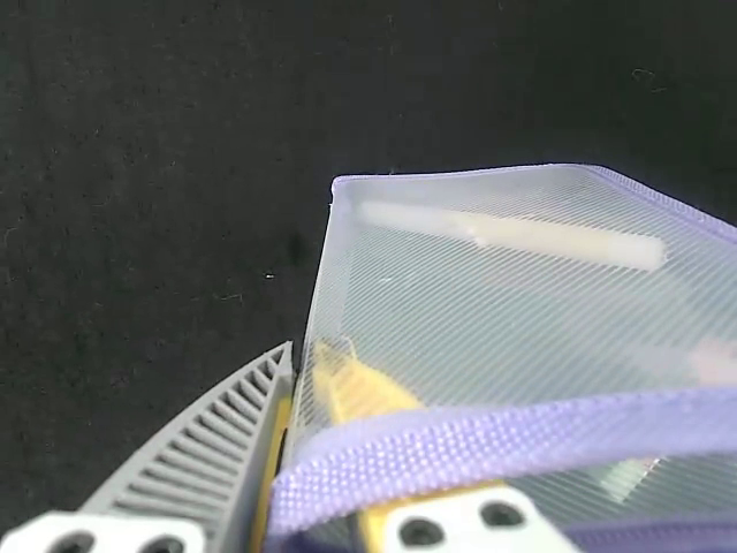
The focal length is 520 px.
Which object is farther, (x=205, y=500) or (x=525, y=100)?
(x=525, y=100)

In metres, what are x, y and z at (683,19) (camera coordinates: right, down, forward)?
(0.185, -0.150, 0.305)

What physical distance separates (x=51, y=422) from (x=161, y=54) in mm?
227

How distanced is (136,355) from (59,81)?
174mm

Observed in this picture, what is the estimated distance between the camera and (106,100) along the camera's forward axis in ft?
1.038

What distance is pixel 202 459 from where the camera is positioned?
0.301 feet

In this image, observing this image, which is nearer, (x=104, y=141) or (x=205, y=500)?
(x=205, y=500)

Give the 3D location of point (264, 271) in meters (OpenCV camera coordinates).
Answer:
(-0.060, -0.002, 0.299)

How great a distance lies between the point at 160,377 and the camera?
30.1 cm

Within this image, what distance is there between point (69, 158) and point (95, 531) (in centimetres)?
29.9

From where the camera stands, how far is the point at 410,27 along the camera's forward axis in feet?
1.032

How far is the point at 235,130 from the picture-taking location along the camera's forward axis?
0.313 m

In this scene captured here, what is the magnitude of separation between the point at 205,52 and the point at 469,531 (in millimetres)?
321

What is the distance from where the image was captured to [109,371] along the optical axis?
0.986 ft

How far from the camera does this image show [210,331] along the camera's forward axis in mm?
302

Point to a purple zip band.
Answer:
[495, 442]

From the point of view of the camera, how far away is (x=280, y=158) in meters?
0.310
